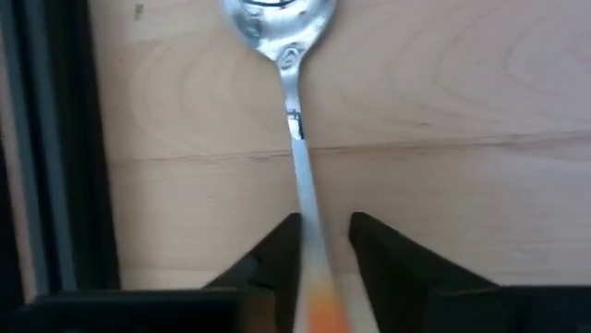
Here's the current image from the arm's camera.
- The spoon right of the gripper? Format: JSON
- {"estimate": false}
- how far ahead of the gripper tips is the spoon along its axis
I need it in cm. Format: JSON
- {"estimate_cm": 0.9}
